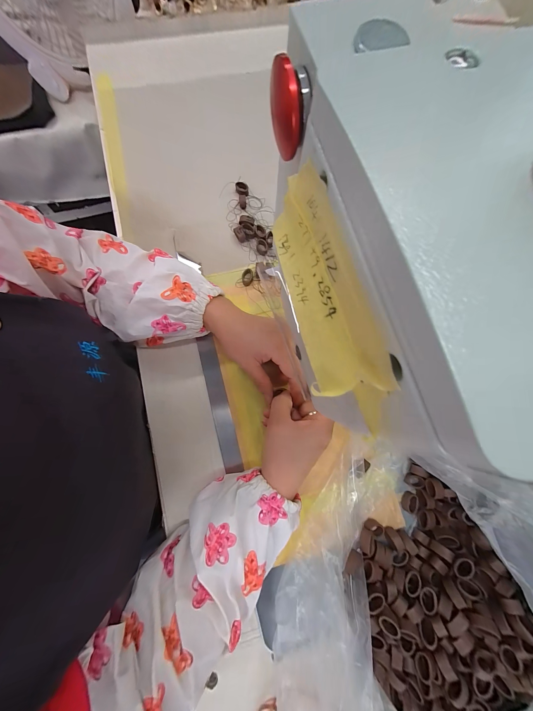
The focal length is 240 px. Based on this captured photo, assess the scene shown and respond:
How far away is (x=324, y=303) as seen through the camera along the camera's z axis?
88mm

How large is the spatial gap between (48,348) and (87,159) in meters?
0.587

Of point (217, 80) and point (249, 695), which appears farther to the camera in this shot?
point (217, 80)

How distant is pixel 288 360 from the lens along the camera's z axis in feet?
0.790

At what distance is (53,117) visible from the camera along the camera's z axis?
1.525ft

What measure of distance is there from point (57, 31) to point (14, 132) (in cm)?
18.7

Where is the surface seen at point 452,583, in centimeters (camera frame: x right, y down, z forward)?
(18.4, 22.5, 23.3)

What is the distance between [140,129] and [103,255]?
42.9cm

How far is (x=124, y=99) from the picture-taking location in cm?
43.4

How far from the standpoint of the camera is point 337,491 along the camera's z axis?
0.879 feet

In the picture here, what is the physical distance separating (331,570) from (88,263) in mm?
403

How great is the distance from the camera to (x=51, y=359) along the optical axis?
0.175 meters

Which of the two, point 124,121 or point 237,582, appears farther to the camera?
point 124,121

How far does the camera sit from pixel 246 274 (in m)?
0.324

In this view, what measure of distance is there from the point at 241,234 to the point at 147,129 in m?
0.395

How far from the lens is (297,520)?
0.217 metres

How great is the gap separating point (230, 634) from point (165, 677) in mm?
52

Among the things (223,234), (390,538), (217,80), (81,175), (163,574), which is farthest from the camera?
(81,175)

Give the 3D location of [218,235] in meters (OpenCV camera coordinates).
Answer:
(-0.070, -0.173, 0.341)

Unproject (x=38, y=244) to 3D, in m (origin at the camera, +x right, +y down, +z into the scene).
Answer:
(-0.204, -0.099, 0.211)

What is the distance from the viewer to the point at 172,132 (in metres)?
0.479

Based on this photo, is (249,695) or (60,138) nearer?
(249,695)

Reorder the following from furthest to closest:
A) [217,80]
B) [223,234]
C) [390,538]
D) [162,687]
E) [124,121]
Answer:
1. [124,121]
2. [217,80]
3. [223,234]
4. [390,538]
5. [162,687]
